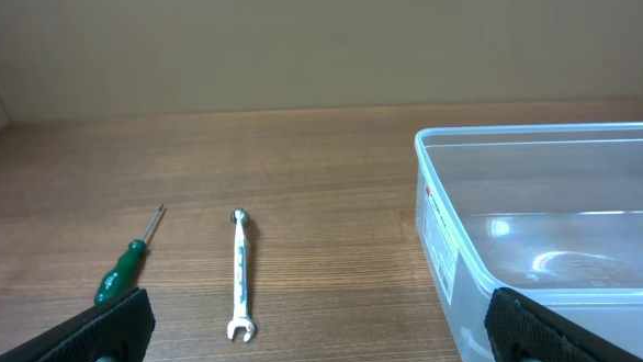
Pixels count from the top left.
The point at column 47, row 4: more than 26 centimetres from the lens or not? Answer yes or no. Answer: Yes.
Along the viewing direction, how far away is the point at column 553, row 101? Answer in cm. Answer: The point at column 553, row 101 sits about 61.3 centimetres away.
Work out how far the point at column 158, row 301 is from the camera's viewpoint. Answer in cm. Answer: It's about 29.6 centimetres away.
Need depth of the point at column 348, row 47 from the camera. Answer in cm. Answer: Around 56.4 centimetres.
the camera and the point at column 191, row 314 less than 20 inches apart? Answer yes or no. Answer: Yes.
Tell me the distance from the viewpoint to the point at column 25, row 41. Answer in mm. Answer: That's 548 millimetres.
